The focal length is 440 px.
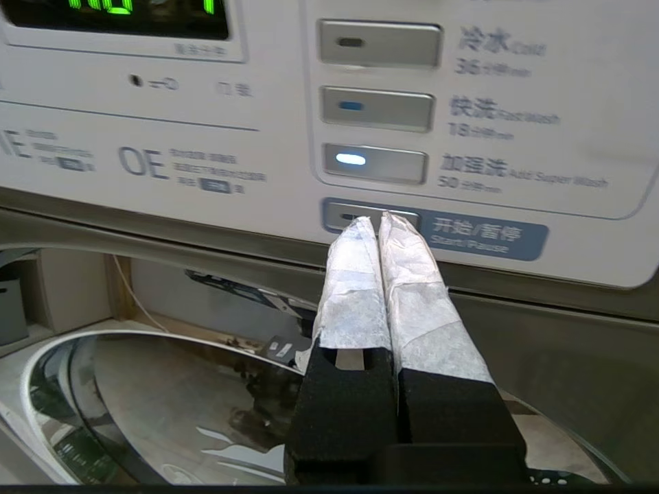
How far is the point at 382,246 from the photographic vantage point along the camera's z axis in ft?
0.410

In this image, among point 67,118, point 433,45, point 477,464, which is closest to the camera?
point 477,464

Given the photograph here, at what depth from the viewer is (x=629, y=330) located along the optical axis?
15.1 cm

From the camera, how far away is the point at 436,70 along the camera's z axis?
119 millimetres

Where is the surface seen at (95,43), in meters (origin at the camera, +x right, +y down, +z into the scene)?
(-0.075, -0.065, 0.142)

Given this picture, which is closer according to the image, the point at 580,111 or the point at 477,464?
the point at 477,464

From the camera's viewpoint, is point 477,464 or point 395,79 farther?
point 395,79

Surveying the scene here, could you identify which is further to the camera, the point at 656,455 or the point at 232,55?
the point at 656,455

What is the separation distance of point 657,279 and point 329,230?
0.358 feet

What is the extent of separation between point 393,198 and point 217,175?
0.064 m

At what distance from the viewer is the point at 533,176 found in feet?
0.424

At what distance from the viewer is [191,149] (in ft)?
0.514

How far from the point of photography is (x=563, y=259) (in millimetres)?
142

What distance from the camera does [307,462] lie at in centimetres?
6.9

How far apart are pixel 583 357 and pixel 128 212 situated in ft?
0.618

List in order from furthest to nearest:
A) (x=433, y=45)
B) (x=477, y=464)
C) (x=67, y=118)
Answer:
(x=67, y=118) > (x=433, y=45) > (x=477, y=464)

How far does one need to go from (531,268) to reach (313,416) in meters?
0.104

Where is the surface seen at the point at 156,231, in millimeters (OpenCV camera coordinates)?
(-72, -7, 186)

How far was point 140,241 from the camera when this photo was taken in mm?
191

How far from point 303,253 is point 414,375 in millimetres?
95

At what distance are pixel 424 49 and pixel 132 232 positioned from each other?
140 millimetres

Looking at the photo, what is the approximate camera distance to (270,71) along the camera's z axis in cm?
13.2

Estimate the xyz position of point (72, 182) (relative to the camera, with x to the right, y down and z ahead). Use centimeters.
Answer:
(-10.5, -2.7, 18.3)
